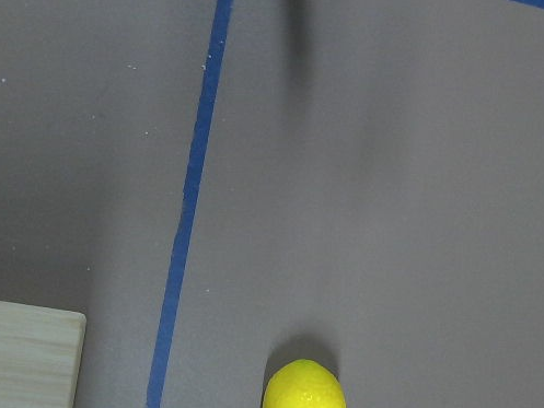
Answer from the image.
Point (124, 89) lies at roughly 32.3 centimetres from the camera.
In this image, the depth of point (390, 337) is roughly 34.5 centimetres.
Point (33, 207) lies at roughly 31.7 centimetres from the camera.
